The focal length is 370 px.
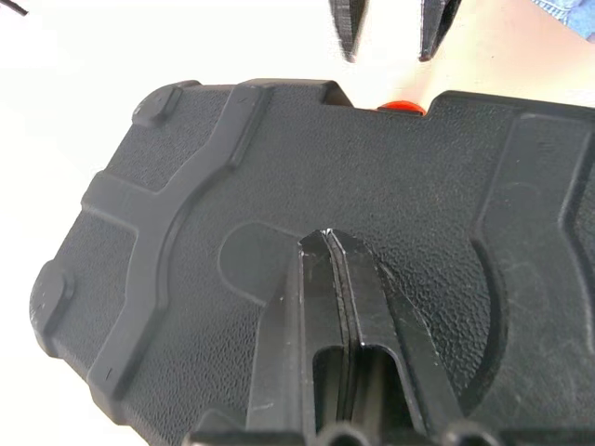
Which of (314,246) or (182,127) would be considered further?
(182,127)

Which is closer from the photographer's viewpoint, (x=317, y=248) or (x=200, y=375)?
(x=317, y=248)

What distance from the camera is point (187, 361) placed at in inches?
4.54

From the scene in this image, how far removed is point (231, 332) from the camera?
112mm

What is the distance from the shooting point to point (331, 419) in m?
0.062

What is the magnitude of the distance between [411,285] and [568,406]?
0.040 m

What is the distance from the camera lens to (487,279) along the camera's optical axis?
0.089 metres

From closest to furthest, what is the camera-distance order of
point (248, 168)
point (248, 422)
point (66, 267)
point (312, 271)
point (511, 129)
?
point (248, 422), point (312, 271), point (511, 129), point (248, 168), point (66, 267)

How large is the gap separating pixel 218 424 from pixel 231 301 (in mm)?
34

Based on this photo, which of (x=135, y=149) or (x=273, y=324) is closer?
(x=273, y=324)

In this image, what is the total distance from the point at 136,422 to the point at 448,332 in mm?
100

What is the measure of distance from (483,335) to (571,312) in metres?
0.019

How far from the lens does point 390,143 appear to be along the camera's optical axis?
0.113m

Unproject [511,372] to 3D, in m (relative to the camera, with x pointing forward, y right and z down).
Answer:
(0.080, 0.047, 0.032)

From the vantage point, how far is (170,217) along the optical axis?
138mm

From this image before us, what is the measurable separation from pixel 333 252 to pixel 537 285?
48 millimetres

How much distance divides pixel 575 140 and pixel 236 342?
10.7cm

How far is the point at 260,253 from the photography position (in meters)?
0.118

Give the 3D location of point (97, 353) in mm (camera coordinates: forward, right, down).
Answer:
(132, -72, 46)

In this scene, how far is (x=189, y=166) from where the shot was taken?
145mm

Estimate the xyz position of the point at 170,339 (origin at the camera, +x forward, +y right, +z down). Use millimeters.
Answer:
(120, -42, 37)

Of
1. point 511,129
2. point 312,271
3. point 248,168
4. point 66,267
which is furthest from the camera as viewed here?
point 66,267

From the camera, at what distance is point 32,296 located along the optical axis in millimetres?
156
